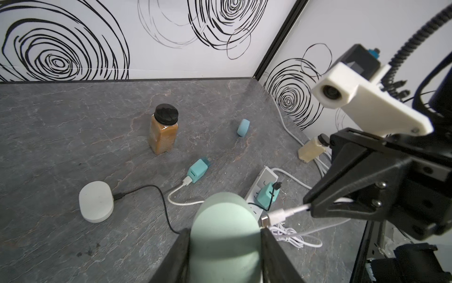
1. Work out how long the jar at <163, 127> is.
108 millimetres end to end.
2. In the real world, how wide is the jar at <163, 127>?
Maybe 53 millimetres.
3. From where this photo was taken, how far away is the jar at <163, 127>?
The jar at <163, 127> sits about 303 millimetres away.
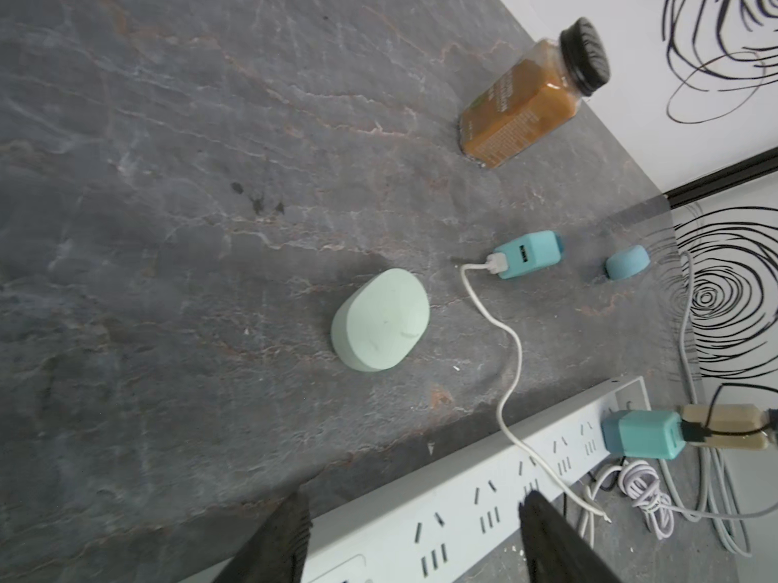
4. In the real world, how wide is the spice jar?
Maybe 53 millimetres.
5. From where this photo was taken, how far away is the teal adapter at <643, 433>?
The teal adapter at <643, 433> sits about 257 millimetres away.
